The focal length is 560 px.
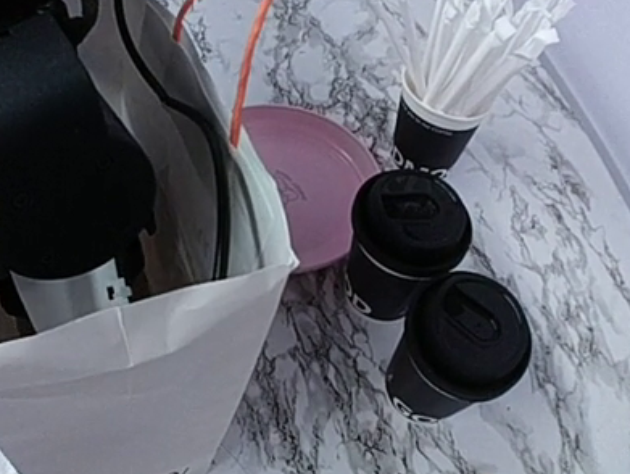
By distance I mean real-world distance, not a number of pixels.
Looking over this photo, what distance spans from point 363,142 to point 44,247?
18.32 inches

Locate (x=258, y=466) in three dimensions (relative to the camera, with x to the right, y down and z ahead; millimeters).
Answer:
(-38, 168, 382)

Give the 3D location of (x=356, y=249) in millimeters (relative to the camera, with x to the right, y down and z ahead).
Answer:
(30, 9, 402)

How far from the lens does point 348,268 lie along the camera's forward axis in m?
0.438

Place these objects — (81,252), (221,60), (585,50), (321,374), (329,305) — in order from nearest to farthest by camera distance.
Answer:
(81,252) < (321,374) < (329,305) < (221,60) < (585,50)

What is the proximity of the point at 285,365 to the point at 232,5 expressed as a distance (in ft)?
1.679

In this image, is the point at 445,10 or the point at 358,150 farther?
the point at 358,150

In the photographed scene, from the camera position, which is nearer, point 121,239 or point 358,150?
point 121,239

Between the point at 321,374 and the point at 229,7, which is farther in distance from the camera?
the point at 229,7

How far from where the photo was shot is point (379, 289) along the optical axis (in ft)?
1.326

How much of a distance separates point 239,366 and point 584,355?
1.288ft

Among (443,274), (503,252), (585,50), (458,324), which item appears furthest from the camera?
(585,50)

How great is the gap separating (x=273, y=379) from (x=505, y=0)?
1.119 ft

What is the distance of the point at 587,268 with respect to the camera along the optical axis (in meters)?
0.537

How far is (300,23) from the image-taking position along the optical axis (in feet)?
2.310

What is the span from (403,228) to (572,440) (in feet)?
0.823

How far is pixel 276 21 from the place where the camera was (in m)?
0.702

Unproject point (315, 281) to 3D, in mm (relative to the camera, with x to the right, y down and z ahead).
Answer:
(0, 38, 480)

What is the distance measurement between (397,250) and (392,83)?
34.8 cm

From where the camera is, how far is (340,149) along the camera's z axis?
55.3cm

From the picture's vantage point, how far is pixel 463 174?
581 millimetres

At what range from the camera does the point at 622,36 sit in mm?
614

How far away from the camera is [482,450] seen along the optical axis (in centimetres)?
41.3
